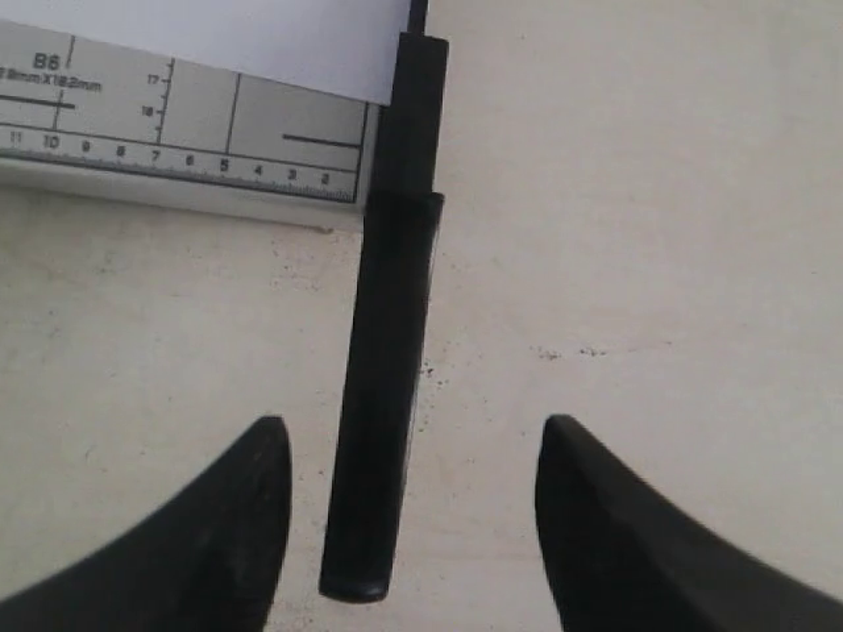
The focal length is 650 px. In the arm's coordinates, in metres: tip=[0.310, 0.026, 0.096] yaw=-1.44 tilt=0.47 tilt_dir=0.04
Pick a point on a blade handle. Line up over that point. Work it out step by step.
Blade handle: at (383, 396)
Spot straight below the gripper: (416, 460)
Error right in the image ≈ -0.006 m
Error up in the image ≈ 0.013 m
Image right, in the arm's axes = (cos(yaw), sin(yaw)) = (cos(-1.44), sin(-1.44)) = (0.130, -0.991)
Image up, in the arm's axes = (-sin(yaw), cos(yaw)) = (0.991, 0.130)
Move = error right × image right + error up × image up = -0.006 × (0.130, -0.991) + 0.013 × (0.991, 0.130) = (0.012, 0.008) m
Goal = tip + move = (0.310, 0.026) + (0.012, 0.008) = (0.322, 0.034) m
Distance to move = √(0.012² + 0.008²) = 0.014 m
Lined up already (within 0.02 m)? 0.014 < 0.02, so yes
